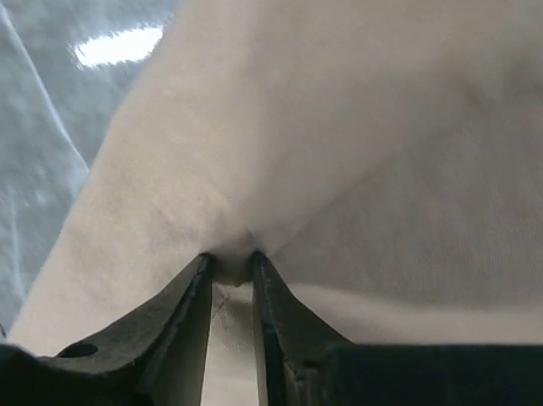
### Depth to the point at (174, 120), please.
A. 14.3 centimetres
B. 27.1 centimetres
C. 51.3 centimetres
A. 14.3 centimetres

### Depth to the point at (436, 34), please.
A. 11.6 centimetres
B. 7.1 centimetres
A. 11.6 centimetres

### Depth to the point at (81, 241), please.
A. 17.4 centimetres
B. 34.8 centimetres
A. 17.4 centimetres

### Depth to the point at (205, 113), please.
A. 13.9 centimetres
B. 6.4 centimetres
A. 13.9 centimetres

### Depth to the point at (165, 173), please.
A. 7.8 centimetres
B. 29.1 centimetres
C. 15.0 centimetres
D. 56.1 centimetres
C. 15.0 centimetres

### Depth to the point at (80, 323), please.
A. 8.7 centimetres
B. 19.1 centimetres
B. 19.1 centimetres

